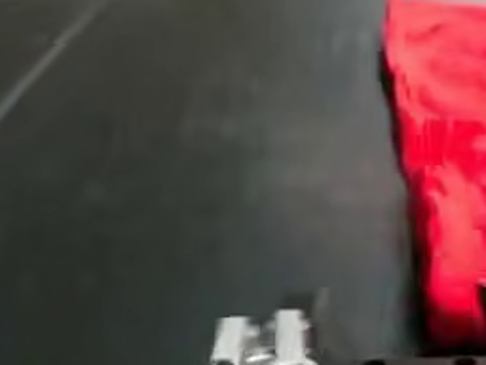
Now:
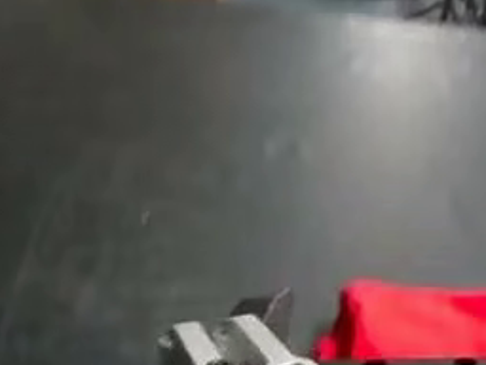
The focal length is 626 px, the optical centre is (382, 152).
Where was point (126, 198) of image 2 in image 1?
[246, 83]
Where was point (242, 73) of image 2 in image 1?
[314, 4]
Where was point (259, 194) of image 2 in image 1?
[333, 69]
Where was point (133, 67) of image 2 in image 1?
[237, 13]
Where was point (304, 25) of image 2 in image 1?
out of view
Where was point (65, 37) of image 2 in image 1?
[187, 4]
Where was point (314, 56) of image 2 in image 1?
out of view
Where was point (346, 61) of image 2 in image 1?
out of view
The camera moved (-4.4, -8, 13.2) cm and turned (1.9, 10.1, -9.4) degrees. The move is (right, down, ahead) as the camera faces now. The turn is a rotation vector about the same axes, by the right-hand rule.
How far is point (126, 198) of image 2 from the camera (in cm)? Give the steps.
In image 1: (246, 83)
Lens distortion: small
Without the rotation = (246, 83) rotated by (-1.9, -10.1, 9.4) degrees = (138, 69)
Disparity in y = 69 - 198 = -129 px
Pixels from centre = 69 - 152 = -83 px
Depth = (focal length * move down - pixels from centre * move ahead) / disparity = (626 * (-8) - (-83) * 13.2) / (-129) = (-5008 - (-1095.6)) / (-129) = -3912.4 / (-129) = 30.3 cm
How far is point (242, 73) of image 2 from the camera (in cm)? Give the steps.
In image 1: (314, 4)
Lens distortion: small
Without the rotation = (314, 4) rotated by (-1.9, -10.1, 9.4) degrees = (225, 3)
Disparity in y = 3 - 73 = -70 px
Pixels from centre = 3 - 152 = -149 px
Depth = (focal length * move down - pixels from centre * move ahead) / disparity = (626 * (-8) - (-149) * 13.2) / (-70) = (-5008 - (-1966.8)) / (-70) = -3041.2 / (-70) = 43.4 cm
